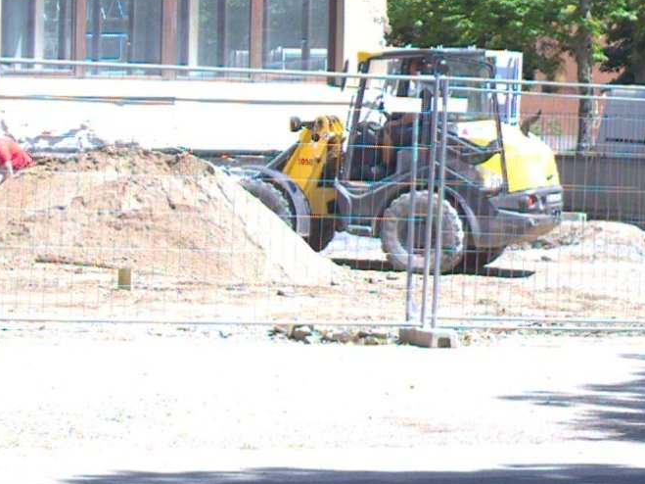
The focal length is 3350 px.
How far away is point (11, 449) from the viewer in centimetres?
1524

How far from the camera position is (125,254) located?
34.0m

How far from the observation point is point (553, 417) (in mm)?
18449

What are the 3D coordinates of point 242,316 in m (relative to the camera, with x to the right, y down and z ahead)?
(-0.65, 0.60, 27.13)

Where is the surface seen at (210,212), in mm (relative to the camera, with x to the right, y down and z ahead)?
(-1144, -304, 34518)

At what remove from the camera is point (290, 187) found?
37158mm

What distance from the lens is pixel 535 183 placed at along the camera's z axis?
36415mm

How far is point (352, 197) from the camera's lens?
123 feet

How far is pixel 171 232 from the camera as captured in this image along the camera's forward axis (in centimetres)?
3424

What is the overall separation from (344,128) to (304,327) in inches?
466

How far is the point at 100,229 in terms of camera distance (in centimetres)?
3434

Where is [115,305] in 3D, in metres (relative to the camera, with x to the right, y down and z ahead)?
(-1.76, 0.53, 28.51)

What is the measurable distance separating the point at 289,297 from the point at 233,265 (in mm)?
3843

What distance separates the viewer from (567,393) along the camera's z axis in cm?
2032
